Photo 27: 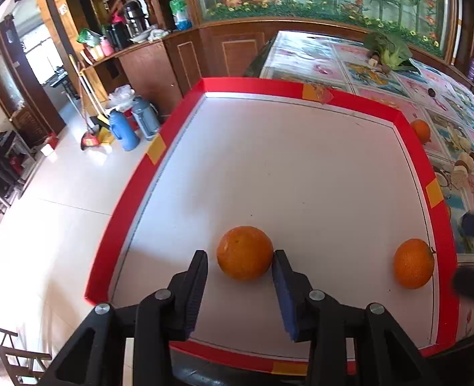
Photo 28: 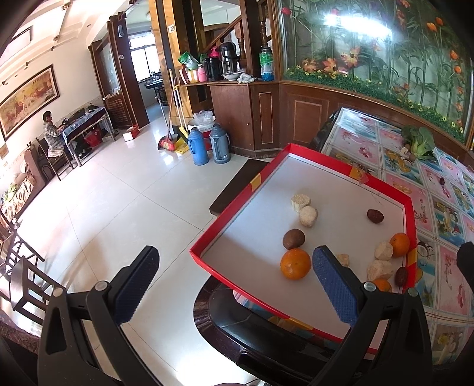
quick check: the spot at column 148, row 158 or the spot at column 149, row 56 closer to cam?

The spot at column 148, row 158, I think.

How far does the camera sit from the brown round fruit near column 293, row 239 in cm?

Estimated at 18.8 centimeters.

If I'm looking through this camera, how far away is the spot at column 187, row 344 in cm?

It's 66.8 centimeters away.

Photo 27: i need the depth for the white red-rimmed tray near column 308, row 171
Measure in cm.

It's about 16.5 centimeters away.

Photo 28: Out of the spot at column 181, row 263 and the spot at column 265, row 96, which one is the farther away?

The spot at column 265, row 96 is the more distant one.

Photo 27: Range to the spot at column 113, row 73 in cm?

Around 142.8 centimeters.

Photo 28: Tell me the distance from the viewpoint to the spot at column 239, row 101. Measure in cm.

It's roughly 136.5 centimeters from the lens.

